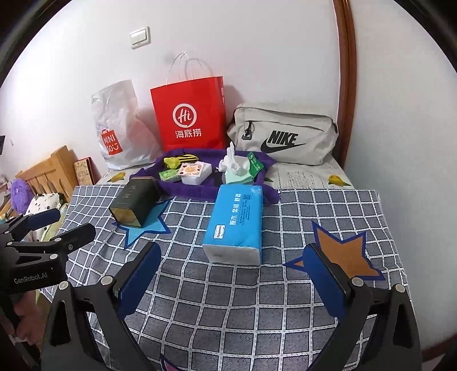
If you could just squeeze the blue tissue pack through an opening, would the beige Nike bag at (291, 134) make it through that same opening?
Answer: no
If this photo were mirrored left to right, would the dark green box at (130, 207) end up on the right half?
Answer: yes
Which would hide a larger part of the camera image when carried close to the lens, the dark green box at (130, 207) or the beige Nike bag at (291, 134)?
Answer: the beige Nike bag
